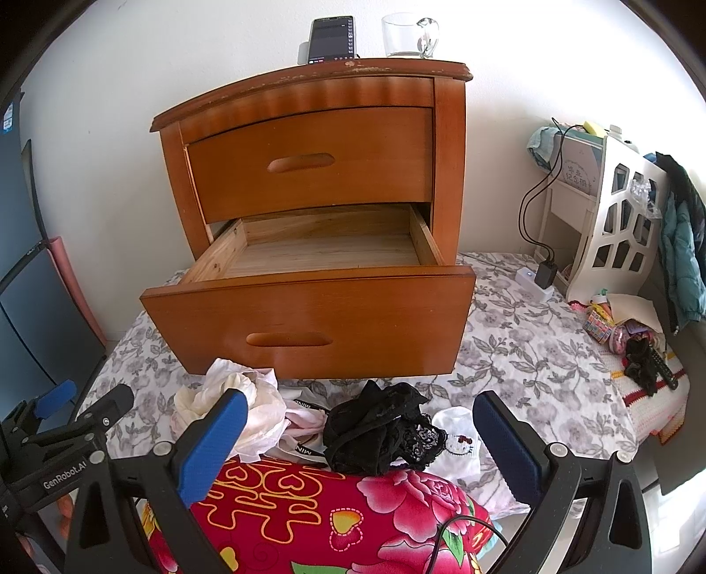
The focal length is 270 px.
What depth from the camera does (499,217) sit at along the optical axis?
718mm

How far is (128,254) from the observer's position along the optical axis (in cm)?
83.2

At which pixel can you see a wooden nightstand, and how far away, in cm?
(308, 146), 32.7 cm

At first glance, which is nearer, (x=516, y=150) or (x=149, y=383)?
(x=149, y=383)

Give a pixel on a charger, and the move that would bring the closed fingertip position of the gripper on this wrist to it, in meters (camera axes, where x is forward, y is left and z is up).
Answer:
(545, 274), offset (0.424, -0.466, 0.128)

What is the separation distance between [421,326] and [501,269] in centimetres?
57.5

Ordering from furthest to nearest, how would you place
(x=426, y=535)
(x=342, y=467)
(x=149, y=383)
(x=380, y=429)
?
(x=149, y=383)
(x=380, y=429)
(x=342, y=467)
(x=426, y=535)

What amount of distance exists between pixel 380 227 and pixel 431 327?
30.5 cm

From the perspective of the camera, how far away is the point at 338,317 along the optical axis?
263 mm

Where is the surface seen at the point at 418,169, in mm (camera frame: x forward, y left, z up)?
(345, -88, 203)

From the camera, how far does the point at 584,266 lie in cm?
49.7

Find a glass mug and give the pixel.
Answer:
(407,35)

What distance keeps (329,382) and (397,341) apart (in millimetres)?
223

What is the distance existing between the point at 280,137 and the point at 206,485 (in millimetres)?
398

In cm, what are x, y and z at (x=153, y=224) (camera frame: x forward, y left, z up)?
(75.8, 75.8, 32.4)

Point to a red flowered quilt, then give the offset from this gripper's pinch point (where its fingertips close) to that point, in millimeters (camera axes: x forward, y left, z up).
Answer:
(335, 517), offset (28, 18, -116)

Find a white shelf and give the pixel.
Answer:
[618, 212]

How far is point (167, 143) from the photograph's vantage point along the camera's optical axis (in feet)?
0.953

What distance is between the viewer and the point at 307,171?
35.1 cm

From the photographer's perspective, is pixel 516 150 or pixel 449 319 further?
pixel 516 150

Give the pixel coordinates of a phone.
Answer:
(331,39)

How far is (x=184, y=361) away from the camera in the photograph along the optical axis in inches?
12.64

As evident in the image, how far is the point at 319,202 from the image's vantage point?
15.06 inches
